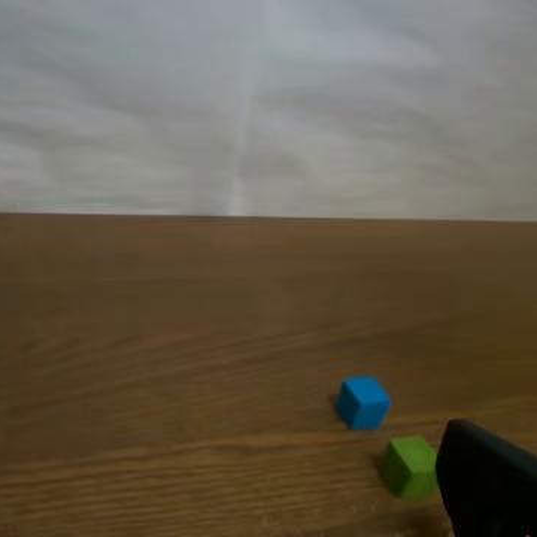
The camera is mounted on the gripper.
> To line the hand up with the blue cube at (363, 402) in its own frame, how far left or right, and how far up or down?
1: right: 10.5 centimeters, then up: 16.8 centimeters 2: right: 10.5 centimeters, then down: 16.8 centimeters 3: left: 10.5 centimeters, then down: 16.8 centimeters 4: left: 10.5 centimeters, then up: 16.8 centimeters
2: right: 10.5 centimeters, then down: 16.8 centimeters
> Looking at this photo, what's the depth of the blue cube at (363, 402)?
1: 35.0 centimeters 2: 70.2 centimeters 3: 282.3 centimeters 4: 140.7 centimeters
1: 35.0 centimeters
